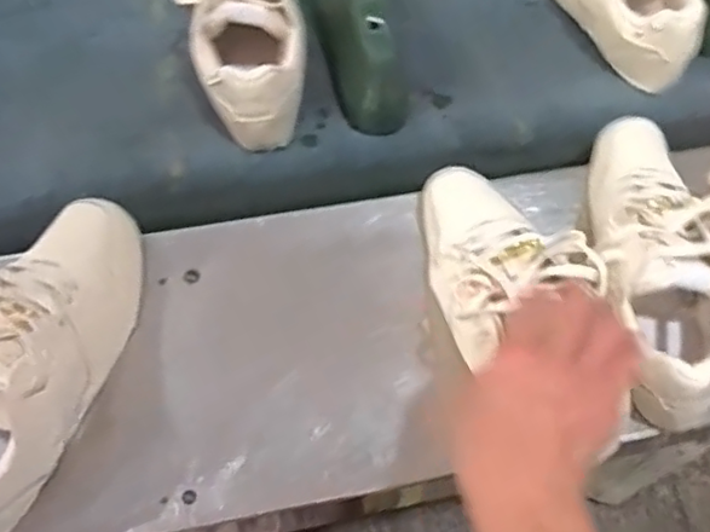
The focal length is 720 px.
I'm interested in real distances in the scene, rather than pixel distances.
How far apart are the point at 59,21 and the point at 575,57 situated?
52.8 cm

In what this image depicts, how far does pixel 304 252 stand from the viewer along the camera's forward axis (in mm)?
615

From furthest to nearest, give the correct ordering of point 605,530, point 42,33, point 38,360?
point 605,530 → point 42,33 → point 38,360

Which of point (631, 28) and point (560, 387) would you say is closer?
point (560, 387)

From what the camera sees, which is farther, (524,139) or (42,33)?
(42,33)

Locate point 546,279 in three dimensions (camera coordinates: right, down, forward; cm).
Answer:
(13.2, 1.0, 48.5)

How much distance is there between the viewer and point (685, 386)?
45.7cm

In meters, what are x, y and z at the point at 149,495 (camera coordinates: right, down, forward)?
(-0.144, 0.164, 0.531)

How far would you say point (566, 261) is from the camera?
19.36 inches

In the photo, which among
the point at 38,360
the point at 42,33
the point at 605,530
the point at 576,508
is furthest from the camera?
the point at 605,530

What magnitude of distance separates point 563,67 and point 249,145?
32.9 centimetres

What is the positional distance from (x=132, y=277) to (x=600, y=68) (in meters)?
0.49

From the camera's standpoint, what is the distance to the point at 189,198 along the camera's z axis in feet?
2.27

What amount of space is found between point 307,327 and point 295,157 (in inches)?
7.62

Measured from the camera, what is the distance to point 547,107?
28.11 inches

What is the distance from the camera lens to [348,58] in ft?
2.16

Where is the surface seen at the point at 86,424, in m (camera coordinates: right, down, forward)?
(-0.197, 0.119, 0.563)

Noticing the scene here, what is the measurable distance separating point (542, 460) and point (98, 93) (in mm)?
584

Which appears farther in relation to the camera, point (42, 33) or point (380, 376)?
point (42, 33)

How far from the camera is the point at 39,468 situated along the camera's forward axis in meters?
0.51

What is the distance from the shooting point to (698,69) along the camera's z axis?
720mm

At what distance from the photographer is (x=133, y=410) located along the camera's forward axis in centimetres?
56.6

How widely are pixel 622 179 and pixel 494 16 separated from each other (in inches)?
12.09
